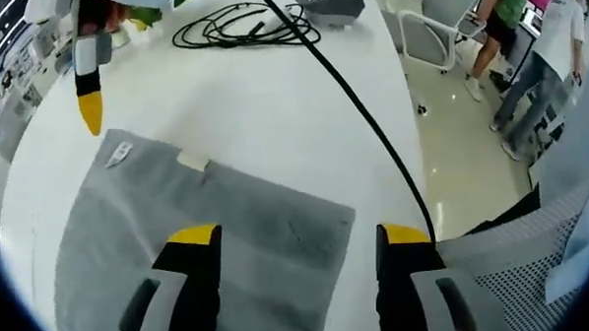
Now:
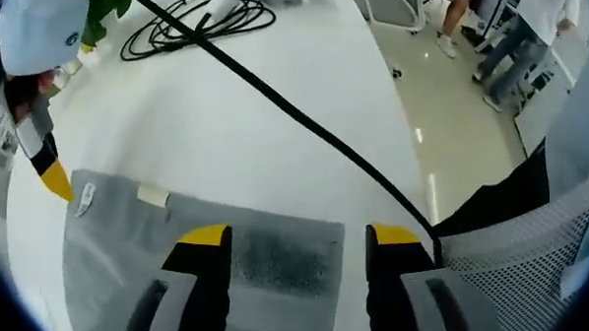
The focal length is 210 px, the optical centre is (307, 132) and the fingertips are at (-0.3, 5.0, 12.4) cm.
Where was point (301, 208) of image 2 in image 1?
[322, 190]
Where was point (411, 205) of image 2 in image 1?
[424, 205]
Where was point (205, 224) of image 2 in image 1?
[236, 192]
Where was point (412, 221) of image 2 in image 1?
[423, 222]
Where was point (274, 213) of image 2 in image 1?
[298, 191]
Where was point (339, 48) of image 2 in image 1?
[371, 73]
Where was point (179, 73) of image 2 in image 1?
[231, 69]
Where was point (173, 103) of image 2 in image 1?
[223, 92]
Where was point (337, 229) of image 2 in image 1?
[349, 212]
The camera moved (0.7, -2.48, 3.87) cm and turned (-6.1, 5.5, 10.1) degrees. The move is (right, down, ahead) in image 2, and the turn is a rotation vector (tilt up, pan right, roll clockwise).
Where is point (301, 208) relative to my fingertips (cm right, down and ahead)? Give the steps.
Match in image 1: (322, 190)
Lens distortion: small
Without the rotation = (322, 190) rotated by (6.1, -5.5, -10.1) degrees = (310, 165)
Parallax in y = 165 - 208 = -43 px
Pixels from centre = 165 - 132 = 33 px
Depth = (focal length * move down - pixels from centre * move ahead) / parallax = (210 * (-2.48) - 33 * 3.87) / (-43) = (-520.8 - 127.71) / (-43) = -648.51 / (-43) = 15.1 cm
Right of the camera ≈ -0.5 cm
Down from the camera ≈ 5.7 cm
Offset = (right, down, depth) - fingertips = (-0.5, 5.7, 15.1) - (-0.3, 5.0, 12.4) = (-0.2, 0.7, 2.7) cm
Between the fingers? no
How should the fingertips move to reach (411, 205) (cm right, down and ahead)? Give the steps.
Match in image 1: (424, 205)
Lens distortion: large, but it mostly cancels out here
Without the rotation = (424, 205) rotated by (6.1, -5.5, -10.1) degrees = (405, 160)
Parallax in y = 160 - 205 = -45 px
Pixels from centre = 160 - 132 = 28 px
Depth = (focal length * move down - pixels from centre * move ahead) / parallax = (210 * (-2.48) - 28 * 3.87) / (-45) = (-520.8 - 108.36) / (-45) = -629.16 / (-45) = 14.0 cm
Right of the camera ≈ 7.9 cm
Down from the camera ≈ 5.6 cm
Offset = (right, down, depth) - fingertips = (7.9, 5.6, 14.0) - (-0.3, 5.0, 12.4) = (8.2, 0.6, 1.6) cm
Between the fingers? no
